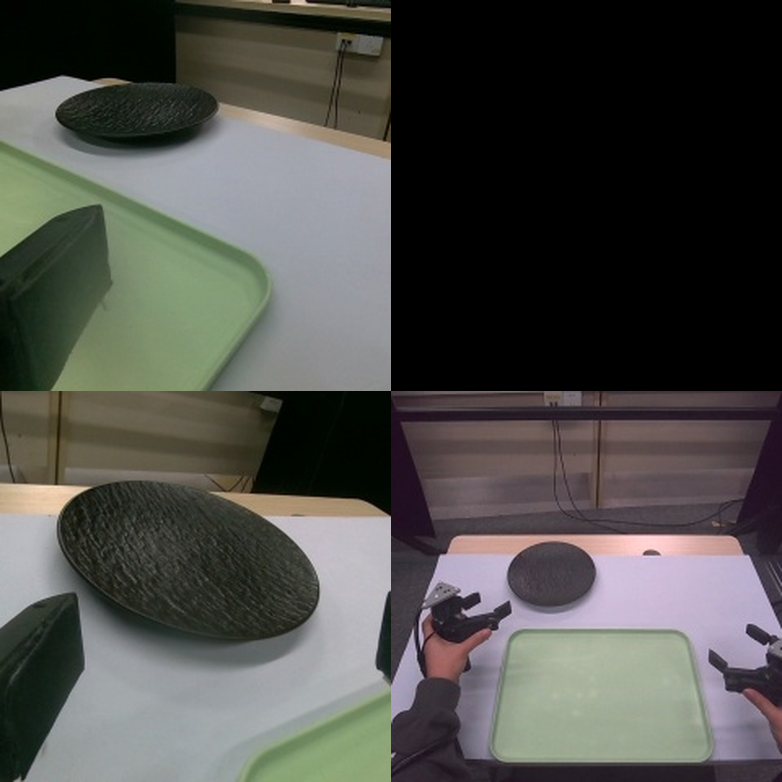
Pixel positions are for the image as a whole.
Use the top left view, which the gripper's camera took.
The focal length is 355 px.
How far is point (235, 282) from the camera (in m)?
0.23
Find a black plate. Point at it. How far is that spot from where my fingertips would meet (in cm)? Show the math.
Where the fingertips would meet: at (268, 222), depth: about 11.2 cm
Black plate: at (134, 110), depth: about 49.5 cm
Ahead = object depth - fingertip depth = 49.5 - 11.2 = 38.3 cm
Right of the fingertips: about -15.7 cm
Down from the fingertips: about -13.0 cm
Distance = sqrt(ahead^2 + right^2 + down^2) = sqrt(38.3^2 + (-15.7)^2 + (-13.0)^2) = 43.4 cm
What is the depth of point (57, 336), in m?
0.07
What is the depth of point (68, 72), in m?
0.95
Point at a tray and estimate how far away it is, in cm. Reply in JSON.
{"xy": [142, 245], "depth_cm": 26.3}
